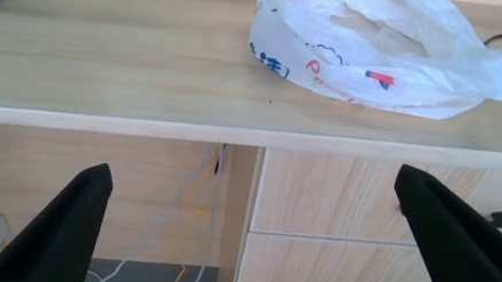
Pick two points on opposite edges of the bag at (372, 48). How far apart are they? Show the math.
Real size ~ 22.2 cm
Edges: (252, 48), (487, 48)
Size in the image = 487 - 252 = 235 px
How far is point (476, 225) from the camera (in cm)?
9.8
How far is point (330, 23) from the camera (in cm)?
35.4
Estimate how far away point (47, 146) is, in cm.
93.8
